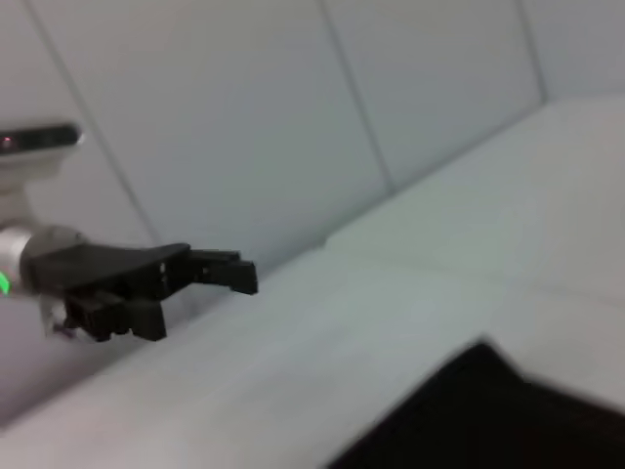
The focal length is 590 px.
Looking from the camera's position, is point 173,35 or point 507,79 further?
point 507,79

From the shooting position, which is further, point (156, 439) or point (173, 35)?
point (173, 35)

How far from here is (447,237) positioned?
2.331ft

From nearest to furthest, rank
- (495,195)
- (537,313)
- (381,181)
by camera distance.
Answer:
(537,313)
(495,195)
(381,181)

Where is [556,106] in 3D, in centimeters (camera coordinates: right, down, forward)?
(41.1, -22.5, 103.2)

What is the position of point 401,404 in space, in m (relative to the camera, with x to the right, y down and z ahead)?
(0.064, 0.128, 0.453)

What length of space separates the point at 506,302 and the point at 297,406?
0.208 m

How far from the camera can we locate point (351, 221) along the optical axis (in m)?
0.895

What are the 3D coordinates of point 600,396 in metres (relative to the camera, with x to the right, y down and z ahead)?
(0.186, 0.106, 0.394)

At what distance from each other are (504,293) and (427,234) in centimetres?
20.3

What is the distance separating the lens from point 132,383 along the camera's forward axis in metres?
0.668

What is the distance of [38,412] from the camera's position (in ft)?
2.262

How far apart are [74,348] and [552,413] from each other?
652 mm

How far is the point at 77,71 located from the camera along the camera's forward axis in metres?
0.778

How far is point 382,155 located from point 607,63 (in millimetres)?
427

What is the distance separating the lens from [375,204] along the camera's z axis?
36.61 inches

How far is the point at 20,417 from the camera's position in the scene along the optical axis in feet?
2.327

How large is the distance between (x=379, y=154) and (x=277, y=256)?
27.5cm

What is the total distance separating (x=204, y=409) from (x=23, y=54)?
0.506m

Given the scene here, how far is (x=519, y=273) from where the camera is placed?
57.5cm

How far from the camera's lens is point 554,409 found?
15.58 inches

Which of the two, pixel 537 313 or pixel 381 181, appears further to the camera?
pixel 381 181

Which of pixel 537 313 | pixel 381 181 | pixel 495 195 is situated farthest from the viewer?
pixel 381 181
